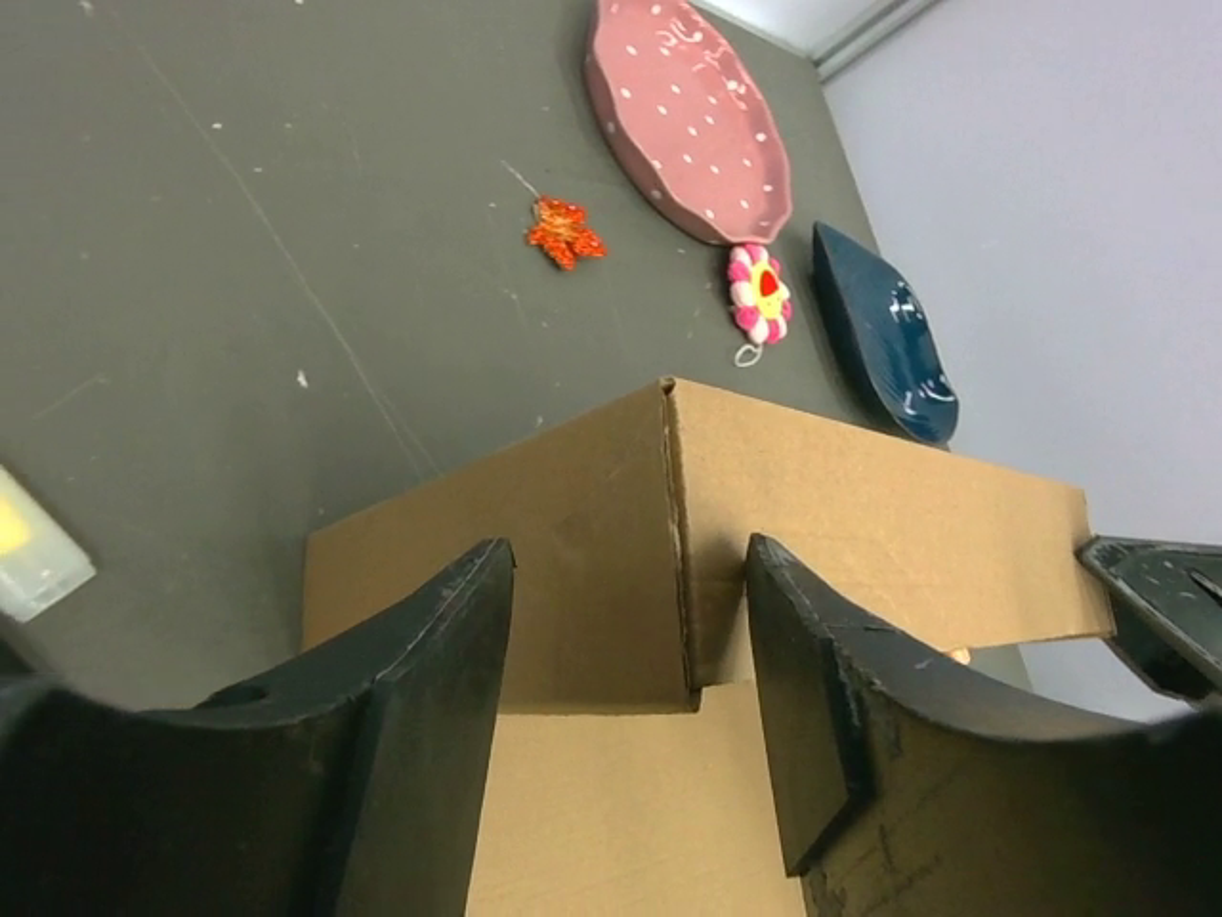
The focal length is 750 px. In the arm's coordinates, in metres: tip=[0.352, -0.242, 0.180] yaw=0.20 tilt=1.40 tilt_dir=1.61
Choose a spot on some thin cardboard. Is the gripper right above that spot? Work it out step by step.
Thin cardboard: pixel (631, 507)
Going straight down, the gripper lands at: (625, 555)
Error right in the picture ≈ -0.004 m
Error up in the picture ≈ 0.008 m
Picture right, in the arm's axes = (cos(yaw), sin(yaw)) = (cos(0.20), sin(0.20)) = (0.980, 0.199)
Picture up, in the arm's axes = (-sin(yaw), cos(yaw)) = (-0.199, 0.980)
Move = error right × picture right + error up × picture up = -0.004 × (0.980, 0.199) + 0.008 × (-0.199, 0.980) = (-0.006, 0.007) m
New position = tip + move = (0.352, -0.242) + (-0.006, 0.007) = (0.346, -0.235) m
Distance to move = √((-0.006)² + 0.007²) = 0.009 m
Lined up (within 0.02 m)? 0.009 < 0.02, so yes
